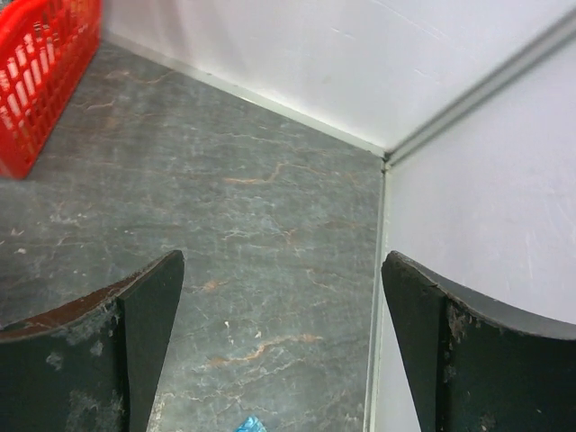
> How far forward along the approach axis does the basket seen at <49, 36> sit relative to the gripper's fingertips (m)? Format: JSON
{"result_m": 0.272}
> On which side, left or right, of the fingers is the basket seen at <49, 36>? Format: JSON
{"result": "left"}
